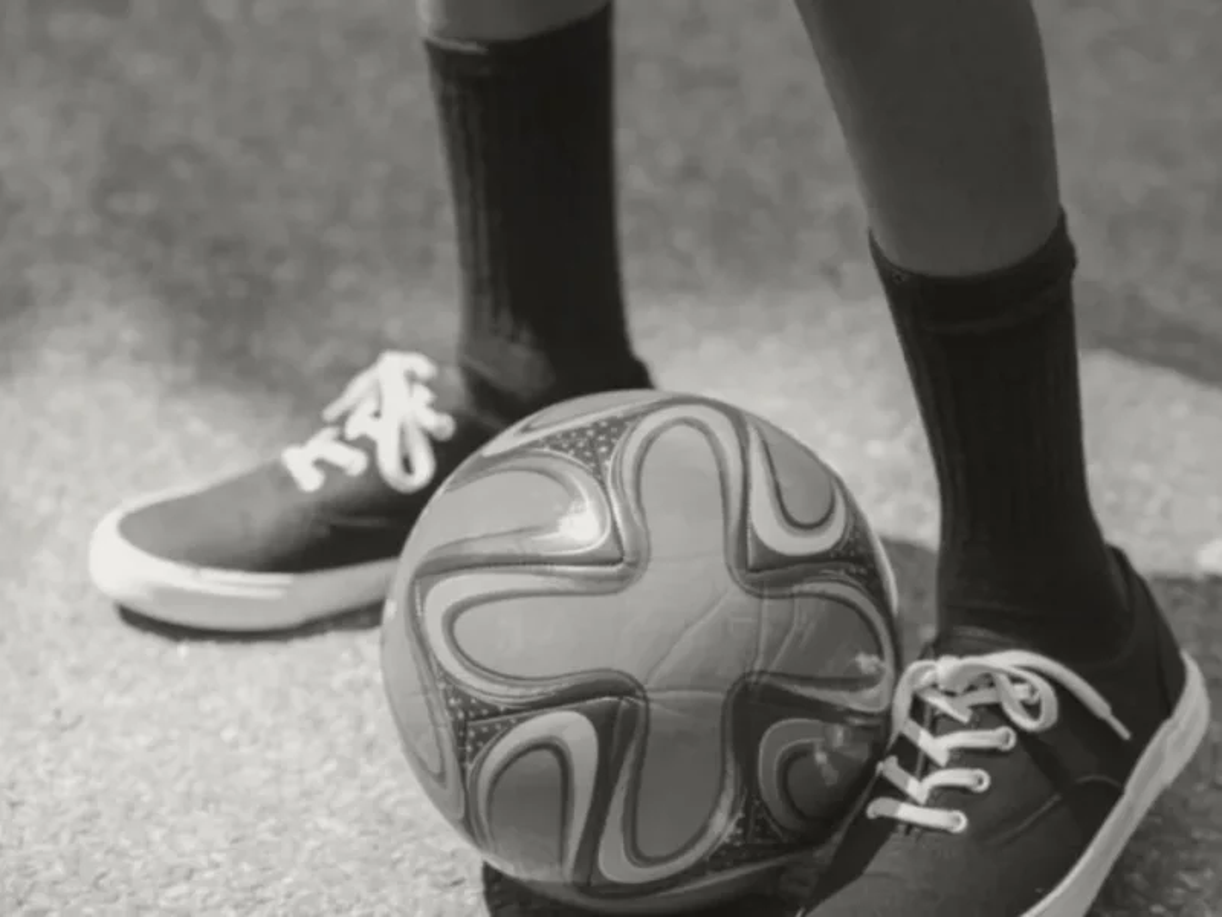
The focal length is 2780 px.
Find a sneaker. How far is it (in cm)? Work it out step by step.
Pixel: (297, 512)
Opposite edges: (126, 607), (474, 414)
Span in the image = sqrt((474 - 126)**2 + (607 - 414)**2) = 398 px
True span ~ 18.8 cm
Depth = focal length * true span / span in the image = 2780 * 18.8 / 398 = 131.3 cm
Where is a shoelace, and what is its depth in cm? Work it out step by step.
Pixel: (960, 702)
Opposite edges: (865, 812), (1057, 662)
Span in the image = sqrt((1057 - 865)**2 + (812 - 662)**2) = 244 px
True span ~ 9.8 cm
Depth = focal length * true span / span in the image = 2780 * 9.8 / 244 = 111.7 cm
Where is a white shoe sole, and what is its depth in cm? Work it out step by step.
Pixel: (223, 586)
Opposite edges: (89, 570), (379, 601)
Span in the image = sqrt((379 - 89)**2 + (601 - 570)**2) = 292 px
True span ~ 13.8 cm
Depth = focal length * true span / span in the image = 2780 * 13.8 / 292 = 131.4 cm
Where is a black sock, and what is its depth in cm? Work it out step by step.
Pixel: (1008, 448)
Opposite edges: (975, 277), (1051, 647)
Span in the image = sqrt((1051 - 975)**2 + (647 - 277)**2) = 378 px
True span ~ 15.0 cm
Depth = focal length * true span / span in the image = 2780 * 15.0 / 378 = 110.3 cm
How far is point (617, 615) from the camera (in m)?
1.066
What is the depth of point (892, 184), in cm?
105.6
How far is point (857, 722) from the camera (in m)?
1.095
